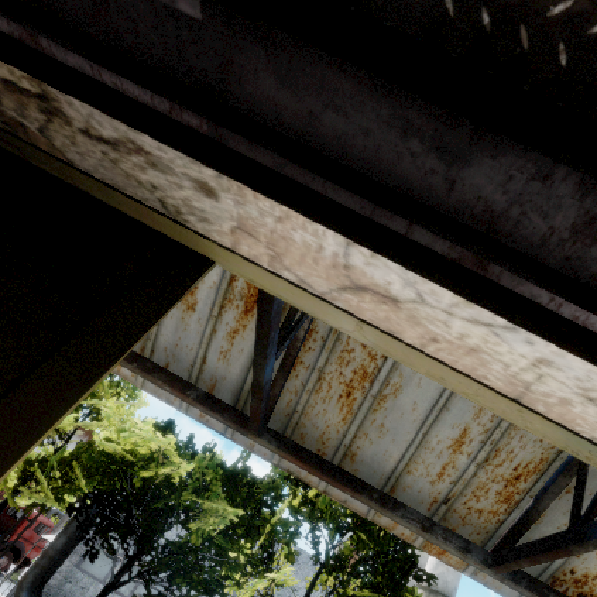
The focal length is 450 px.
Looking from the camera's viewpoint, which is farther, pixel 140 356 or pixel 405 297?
pixel 140 356

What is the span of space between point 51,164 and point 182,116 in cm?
67

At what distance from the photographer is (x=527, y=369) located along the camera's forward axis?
100cm

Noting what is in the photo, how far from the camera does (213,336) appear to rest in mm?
2549

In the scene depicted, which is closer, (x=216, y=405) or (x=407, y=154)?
(x=407, y=154)

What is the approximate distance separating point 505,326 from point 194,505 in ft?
48.7

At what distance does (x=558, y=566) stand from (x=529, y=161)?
7.86ft

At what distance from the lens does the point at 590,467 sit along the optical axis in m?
1.95

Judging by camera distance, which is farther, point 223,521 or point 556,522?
point 223,521

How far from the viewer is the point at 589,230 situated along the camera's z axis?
0.74 meters

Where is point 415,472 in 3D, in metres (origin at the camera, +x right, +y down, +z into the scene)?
(0.63, 0.93, 2.29)

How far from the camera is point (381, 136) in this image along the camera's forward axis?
0.84 m

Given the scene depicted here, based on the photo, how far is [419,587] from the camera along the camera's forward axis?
30165 millimetres

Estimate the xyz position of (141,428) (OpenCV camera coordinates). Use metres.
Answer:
(-4.91, 4.18, 14.56)

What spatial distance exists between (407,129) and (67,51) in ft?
2.34

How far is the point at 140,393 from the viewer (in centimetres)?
1896

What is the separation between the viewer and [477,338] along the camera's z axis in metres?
1.02

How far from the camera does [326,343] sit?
2.31m

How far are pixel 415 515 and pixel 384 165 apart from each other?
2.04 m

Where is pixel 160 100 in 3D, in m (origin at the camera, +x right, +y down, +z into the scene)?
(-0.27, -0.38, 0.98)

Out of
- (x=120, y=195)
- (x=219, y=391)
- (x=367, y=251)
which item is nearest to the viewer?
(x=367, y=251)

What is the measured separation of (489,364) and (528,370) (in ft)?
0.30

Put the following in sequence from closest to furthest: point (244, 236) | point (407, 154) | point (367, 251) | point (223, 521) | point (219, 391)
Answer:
point (407, 154)
point (367, 251)
point (244, 236)
point (219, 391)
point (223, 521)
